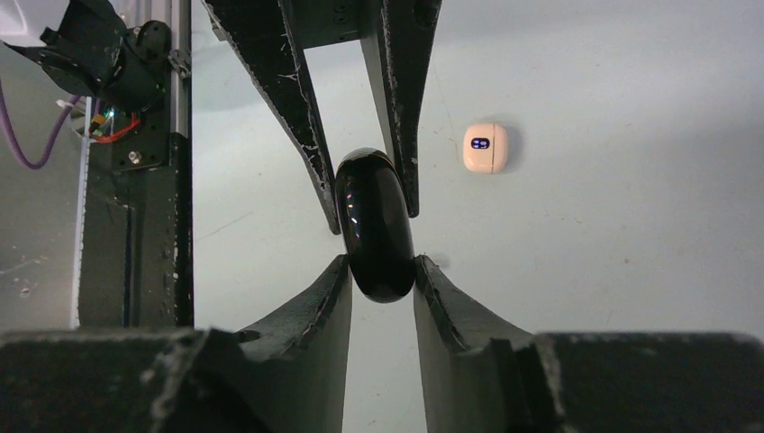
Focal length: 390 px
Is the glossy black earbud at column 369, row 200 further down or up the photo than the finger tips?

up

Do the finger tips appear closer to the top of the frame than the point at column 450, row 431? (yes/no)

yes

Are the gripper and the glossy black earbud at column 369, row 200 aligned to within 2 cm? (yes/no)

no

